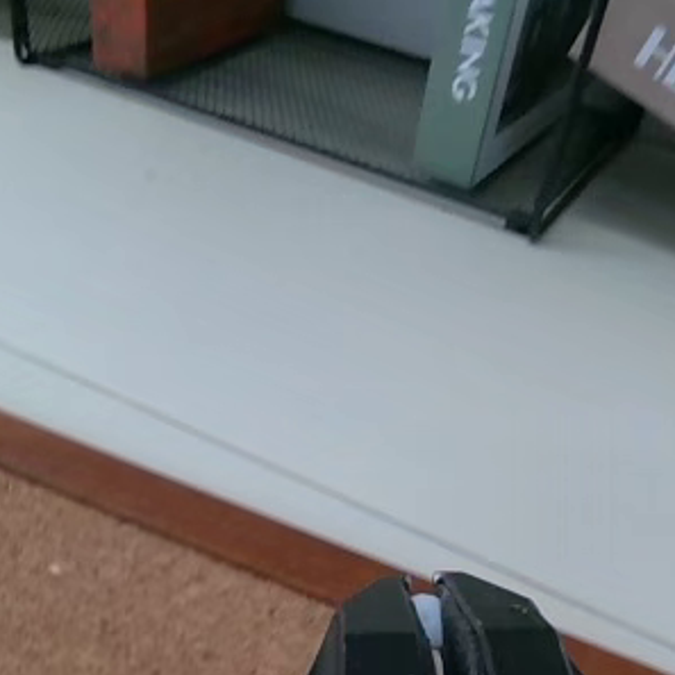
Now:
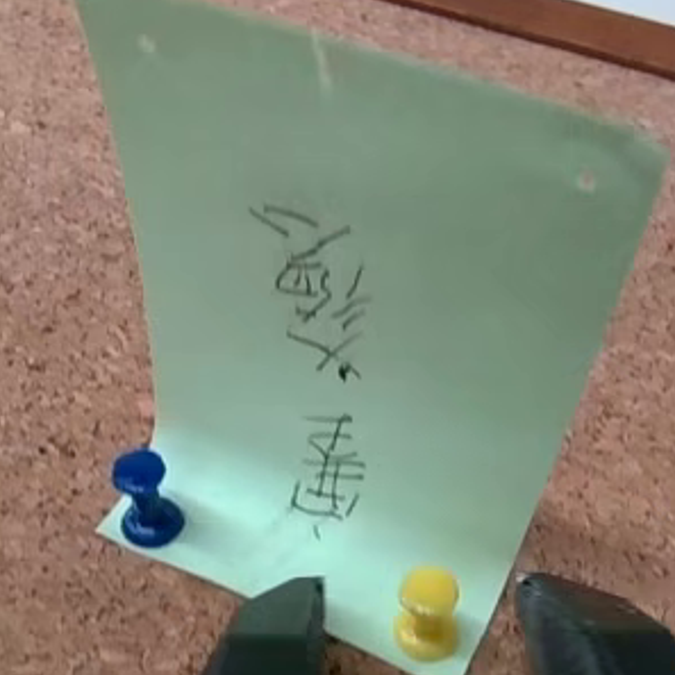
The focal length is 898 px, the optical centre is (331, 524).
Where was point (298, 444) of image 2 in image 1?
out of view
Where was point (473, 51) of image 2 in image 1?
hidden
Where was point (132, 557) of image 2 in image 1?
out of view
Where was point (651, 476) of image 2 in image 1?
out of view
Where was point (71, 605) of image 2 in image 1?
out of view
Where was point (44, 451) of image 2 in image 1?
out of view
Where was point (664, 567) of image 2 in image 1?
out of view
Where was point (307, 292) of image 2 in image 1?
out of view
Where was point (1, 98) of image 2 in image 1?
out of view
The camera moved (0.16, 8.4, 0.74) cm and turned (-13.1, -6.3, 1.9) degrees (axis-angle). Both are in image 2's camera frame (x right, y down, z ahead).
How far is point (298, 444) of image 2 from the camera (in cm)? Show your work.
In image 1: out of view, so can't triangulate
Estimated depth ≈ 10.8 cm
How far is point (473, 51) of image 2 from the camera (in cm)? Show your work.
In image 1: hidden, so can't triangulate
Estimated depth ≈ 18.6 cm
